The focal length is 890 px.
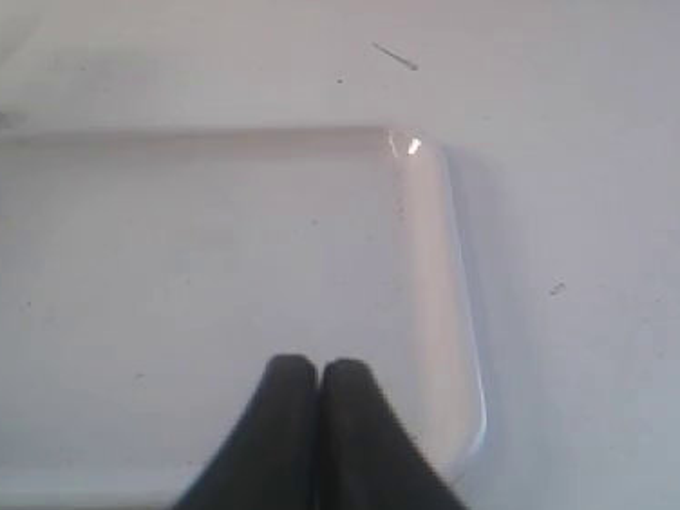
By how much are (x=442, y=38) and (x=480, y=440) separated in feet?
0.826

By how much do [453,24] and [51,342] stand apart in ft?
0.897

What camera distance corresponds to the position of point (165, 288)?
1.139 ft

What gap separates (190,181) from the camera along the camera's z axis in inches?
15.52

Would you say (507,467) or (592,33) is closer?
(507,467)

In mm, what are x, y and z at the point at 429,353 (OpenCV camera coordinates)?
(31, 34, 311)

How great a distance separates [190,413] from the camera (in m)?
0.304

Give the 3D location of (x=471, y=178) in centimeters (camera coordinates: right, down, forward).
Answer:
(5.6, -3.3, 37.9)

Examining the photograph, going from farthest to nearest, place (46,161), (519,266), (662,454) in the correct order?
(46,161), (519,266), (662,454)

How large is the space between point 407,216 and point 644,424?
0.405 feet

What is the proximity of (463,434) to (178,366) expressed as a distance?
10.3cm

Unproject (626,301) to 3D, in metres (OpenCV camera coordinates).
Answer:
(0.102, 0.016, 0.323)

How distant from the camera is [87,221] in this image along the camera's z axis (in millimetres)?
379

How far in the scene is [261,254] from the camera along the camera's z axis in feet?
1.167

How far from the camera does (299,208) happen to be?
0.374 metres

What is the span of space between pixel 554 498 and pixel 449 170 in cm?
15.7

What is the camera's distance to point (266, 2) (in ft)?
1.686

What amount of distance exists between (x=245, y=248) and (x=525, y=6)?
0.772 feet

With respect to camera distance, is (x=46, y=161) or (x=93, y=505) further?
(x=46, y=161)

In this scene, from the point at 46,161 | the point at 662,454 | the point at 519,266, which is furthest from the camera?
the point at 46,161

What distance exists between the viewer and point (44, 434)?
30.4 cm

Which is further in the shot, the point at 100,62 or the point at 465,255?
the point at 100,62

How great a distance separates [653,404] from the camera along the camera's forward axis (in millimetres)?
291
